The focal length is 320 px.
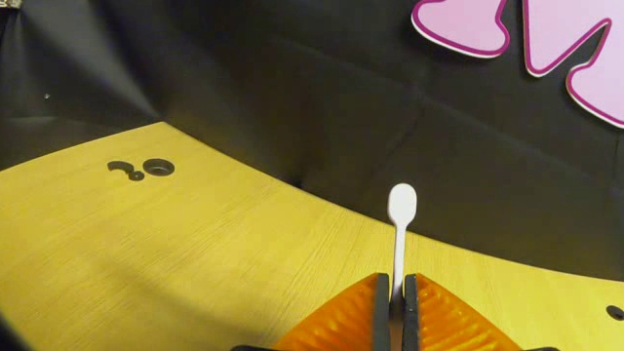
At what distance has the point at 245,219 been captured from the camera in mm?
427

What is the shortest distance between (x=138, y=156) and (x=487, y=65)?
0.55 meters

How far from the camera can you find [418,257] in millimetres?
432

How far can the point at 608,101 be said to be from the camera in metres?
0.25

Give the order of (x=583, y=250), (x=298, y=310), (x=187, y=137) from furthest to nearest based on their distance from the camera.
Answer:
(x=187, y=137), (x=583, y=250), (x=298, y=310)

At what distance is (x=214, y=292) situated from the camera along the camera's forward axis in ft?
0.98

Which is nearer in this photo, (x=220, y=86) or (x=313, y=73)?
(x=313, y=73)

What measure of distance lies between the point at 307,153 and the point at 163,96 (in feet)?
1.08

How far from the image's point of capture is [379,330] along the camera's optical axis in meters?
0.09

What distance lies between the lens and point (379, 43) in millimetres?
340

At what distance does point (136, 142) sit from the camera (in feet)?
1.68

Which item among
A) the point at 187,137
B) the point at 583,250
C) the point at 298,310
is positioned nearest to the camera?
the point at 298,310

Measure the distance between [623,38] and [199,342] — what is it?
0.60 metres

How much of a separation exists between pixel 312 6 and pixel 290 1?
0.03 metres

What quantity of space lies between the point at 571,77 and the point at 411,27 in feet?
0.70

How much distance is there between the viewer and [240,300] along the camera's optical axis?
29.9 centimetres

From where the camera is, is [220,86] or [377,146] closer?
[377,146]

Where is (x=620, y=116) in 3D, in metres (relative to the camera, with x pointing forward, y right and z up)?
(0.247, 0.389, 0.077)

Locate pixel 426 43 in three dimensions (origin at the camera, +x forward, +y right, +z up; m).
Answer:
(0.317, 0.127, 0.176)

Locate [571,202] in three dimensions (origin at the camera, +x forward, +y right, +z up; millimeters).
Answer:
(341, 372, -58)

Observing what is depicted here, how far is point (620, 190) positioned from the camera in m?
0.29

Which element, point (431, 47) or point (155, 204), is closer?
point (431, 47)

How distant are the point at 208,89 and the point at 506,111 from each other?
0.46m
